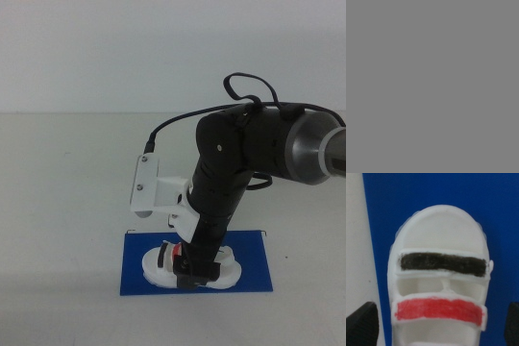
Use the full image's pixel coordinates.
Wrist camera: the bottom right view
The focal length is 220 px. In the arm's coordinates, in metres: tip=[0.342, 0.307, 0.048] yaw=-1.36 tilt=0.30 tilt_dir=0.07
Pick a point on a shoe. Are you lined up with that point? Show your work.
Shoe: pixel (443, 319)
Where the gripper would land: (443, 317)
Error right in the picture ≈ -0.001 m
Error up in the picture ≈ 0.004 m
Picture right, in the arm's axes = (cos(yaw), sin(yaw)) = (cos(-1.36), sin(-1.36)) = (0.209, -0.978)
Picture up, in the arm's axes = (-sin(yaw), cos(yaw)) = (0.978, 0.209)
Move = error right × picture right + error up × picture up = -0.001 × (0.209, -0.978) + 0.004 × (0.978, 0.209) = (0.004, 0.002) m
Target = tip + move = (0.342, 0.307) + (0.004, 0.002) = (0.346, 0.309) m
Distance to move = √(0.004² + 0.002²) = 0.004 m
Lined up (within 0.02 m)? 0.004 < 0.02, so yes
